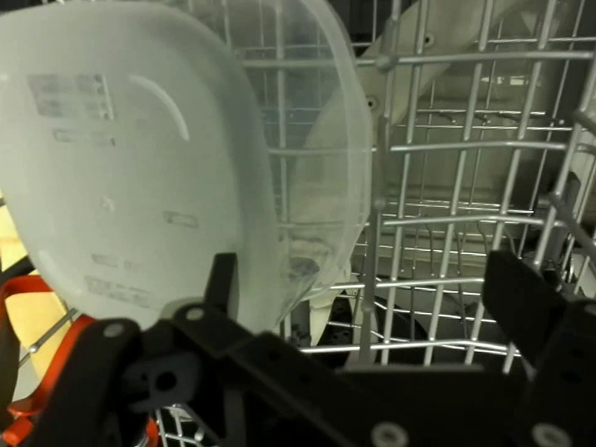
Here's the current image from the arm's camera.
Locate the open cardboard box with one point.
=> The camera can't see the open cardboard box from here.
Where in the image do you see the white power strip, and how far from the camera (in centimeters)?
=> This photo doesn't show any white power strip.
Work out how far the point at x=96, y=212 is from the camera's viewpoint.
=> That's 18.1 centimetres.
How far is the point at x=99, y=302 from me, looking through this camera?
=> Maybe 20.7 centimetres.
